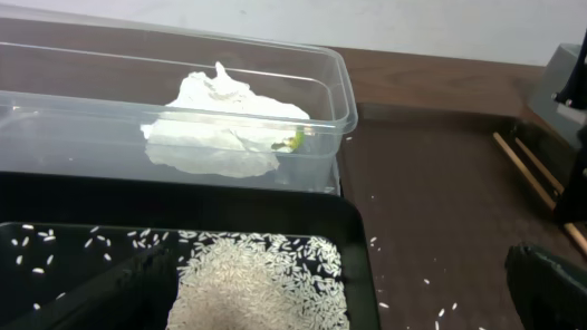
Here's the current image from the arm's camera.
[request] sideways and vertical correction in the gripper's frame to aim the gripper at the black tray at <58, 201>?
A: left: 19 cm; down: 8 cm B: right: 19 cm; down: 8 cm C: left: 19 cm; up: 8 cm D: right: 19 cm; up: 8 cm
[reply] A
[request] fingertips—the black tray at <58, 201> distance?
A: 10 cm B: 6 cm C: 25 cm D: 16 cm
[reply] C
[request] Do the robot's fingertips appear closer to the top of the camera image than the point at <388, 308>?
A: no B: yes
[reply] B
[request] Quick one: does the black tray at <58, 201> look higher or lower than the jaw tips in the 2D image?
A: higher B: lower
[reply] A
